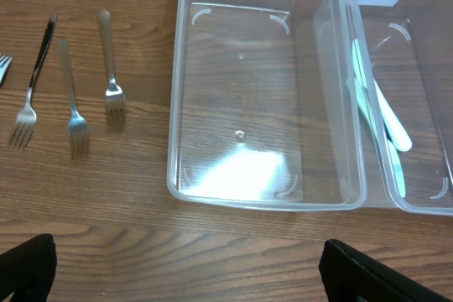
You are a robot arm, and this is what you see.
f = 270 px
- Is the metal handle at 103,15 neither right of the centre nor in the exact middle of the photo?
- Yes
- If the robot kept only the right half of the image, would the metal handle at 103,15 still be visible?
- No
